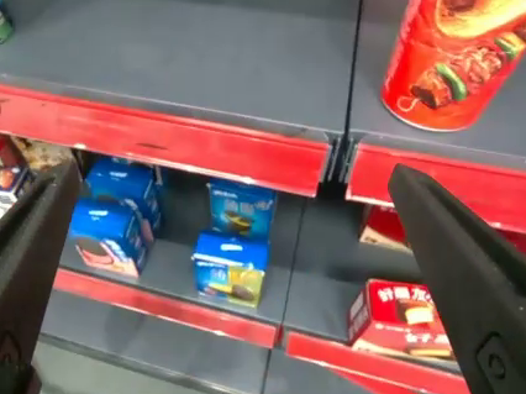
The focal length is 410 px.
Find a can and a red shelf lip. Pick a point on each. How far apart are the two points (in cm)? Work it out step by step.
Can: pixel (483, 8), depth ≈ 21.1 cm
Red shelf lip: pixel (257, 157), depth ≈ 28.6 cm
Difference in the image plane ≈ 13.1 cm
Depth difference = 28.6 - 21.1 = 7.5 cm
Distance = sqrt(difference in the image plane^2 + depth difference^2) = sqrt(13.1^2 + 7.5^2) = 15.1 cm
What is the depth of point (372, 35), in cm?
33.8
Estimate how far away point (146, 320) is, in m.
1.028
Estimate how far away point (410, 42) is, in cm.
24.6
